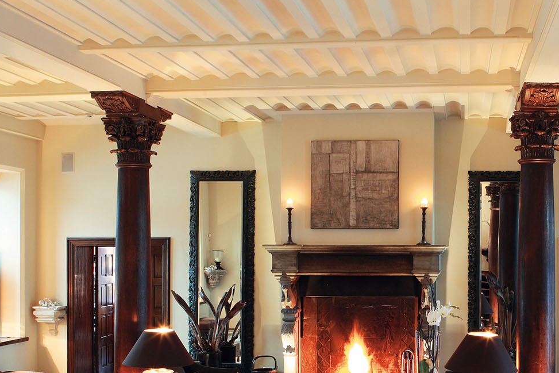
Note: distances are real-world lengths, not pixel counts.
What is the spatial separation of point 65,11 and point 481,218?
561 centimetres

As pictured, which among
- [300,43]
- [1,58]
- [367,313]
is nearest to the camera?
[300,43]

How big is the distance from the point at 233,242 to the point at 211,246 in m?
0.31

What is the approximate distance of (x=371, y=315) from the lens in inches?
324

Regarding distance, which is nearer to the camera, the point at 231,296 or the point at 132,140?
the point at 132,140

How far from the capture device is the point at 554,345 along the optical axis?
19.7ft

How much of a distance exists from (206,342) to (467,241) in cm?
367

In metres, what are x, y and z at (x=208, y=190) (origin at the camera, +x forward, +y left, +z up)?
(9.62, 0.95, -0.07)

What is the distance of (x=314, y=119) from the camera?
868cm

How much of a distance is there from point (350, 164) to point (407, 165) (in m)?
0.72

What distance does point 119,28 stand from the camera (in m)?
5.48

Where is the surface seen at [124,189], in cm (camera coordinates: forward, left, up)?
(716, 154, -5)

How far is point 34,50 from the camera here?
549cm

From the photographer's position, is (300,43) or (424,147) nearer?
(300,43)

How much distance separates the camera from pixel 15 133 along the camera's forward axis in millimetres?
9683

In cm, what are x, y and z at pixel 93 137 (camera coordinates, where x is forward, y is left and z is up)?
(999, 254, 66)

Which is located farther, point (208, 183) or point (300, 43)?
point (208, 183)

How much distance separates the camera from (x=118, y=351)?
691cm

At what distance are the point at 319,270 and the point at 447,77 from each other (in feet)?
10.0

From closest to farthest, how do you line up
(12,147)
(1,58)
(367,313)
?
(1,58)
(367,313)
(12,147)

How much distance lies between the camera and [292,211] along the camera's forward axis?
8646 mm

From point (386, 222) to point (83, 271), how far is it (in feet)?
14.7

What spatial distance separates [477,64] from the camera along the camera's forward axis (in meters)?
6.13
